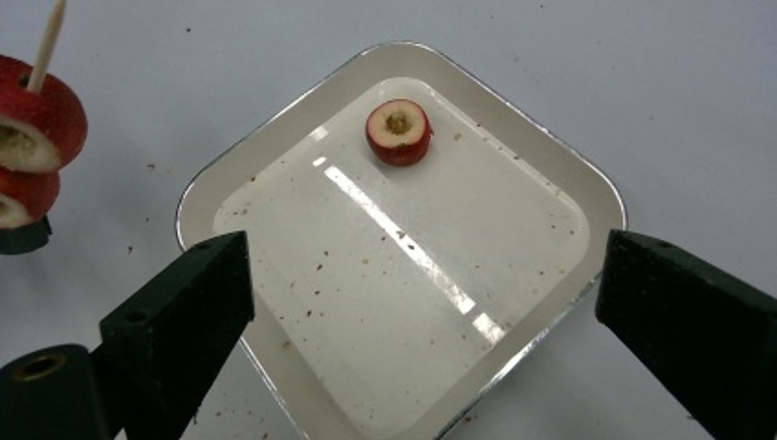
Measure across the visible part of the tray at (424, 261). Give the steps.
True size ≈ 15.1 cm
Opposite edges: (257, 366), (518, 112)
Size in the image = √((518 - 257)² + (366 - 112)²) = 364 px
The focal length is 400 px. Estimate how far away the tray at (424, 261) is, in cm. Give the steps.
Depth = focal length × true size / size in the image = 400 × 15.1 / 364 = 16.6 cm
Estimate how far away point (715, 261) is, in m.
0.158
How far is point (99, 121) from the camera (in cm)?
23.2
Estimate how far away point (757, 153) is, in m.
0.174
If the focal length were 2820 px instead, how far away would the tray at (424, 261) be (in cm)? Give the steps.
Depth = focal length × true size / size in the image = 2820 × 15.1 / 364 = 117.0 cm
